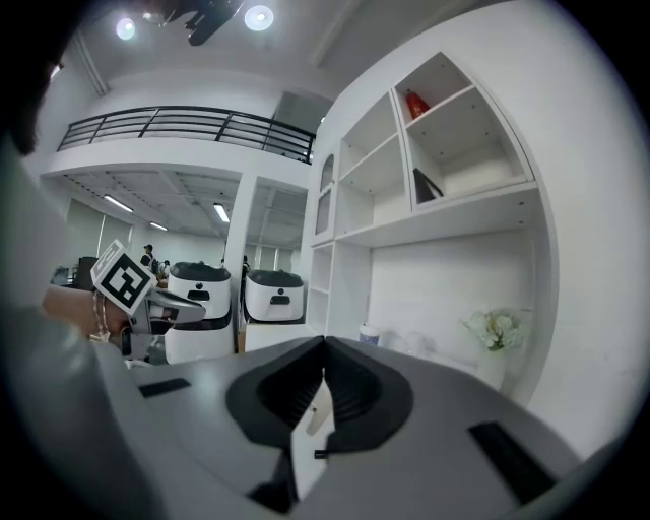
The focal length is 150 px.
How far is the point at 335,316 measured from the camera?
2.327 ft

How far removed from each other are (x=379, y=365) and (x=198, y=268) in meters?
1.37

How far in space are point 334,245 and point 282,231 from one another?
4.39 metres

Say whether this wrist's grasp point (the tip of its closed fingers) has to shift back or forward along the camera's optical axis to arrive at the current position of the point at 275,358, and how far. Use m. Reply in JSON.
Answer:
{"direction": "back", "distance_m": 0.031}

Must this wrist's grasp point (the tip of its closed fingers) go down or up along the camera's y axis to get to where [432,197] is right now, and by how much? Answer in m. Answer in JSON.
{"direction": "up", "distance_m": 0.211}

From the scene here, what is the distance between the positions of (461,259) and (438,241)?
0.12 metres

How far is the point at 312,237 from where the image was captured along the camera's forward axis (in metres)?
0.97

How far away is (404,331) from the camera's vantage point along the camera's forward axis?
0.59 metres

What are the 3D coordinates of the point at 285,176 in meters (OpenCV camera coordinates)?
(-0.649, -1.304, 2.106)

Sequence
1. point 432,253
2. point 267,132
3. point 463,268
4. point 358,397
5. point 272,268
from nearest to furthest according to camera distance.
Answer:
point 358,397 < point 463,268 < point 432,253 < point 267,132 < point 272,268

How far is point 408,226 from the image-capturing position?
43.9 centimetres

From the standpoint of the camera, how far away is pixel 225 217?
3.42 meters

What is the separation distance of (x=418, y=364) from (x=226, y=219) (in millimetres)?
4590

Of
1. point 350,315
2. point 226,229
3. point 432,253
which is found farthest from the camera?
point 226,229

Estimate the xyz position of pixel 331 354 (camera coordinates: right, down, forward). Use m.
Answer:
(0.002, 0.064, 0.095)

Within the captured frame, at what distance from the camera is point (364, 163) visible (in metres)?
0.59

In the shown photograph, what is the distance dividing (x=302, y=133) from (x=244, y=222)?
2211 millimetres

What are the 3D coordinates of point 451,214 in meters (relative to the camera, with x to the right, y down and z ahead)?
(0.300, -0.114, 0.304)

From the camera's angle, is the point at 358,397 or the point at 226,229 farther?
the point at 226,229

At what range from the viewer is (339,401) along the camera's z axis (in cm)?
8.1

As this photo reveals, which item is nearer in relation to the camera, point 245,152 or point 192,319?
point 192,319

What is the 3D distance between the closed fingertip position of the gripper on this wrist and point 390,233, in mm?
500

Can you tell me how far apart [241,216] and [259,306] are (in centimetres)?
127.9

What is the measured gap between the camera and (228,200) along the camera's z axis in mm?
2884

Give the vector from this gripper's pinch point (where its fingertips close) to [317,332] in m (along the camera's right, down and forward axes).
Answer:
(-0.053, 0.338, 0.684)

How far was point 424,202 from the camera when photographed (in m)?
0.34

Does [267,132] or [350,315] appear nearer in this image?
[350,315]
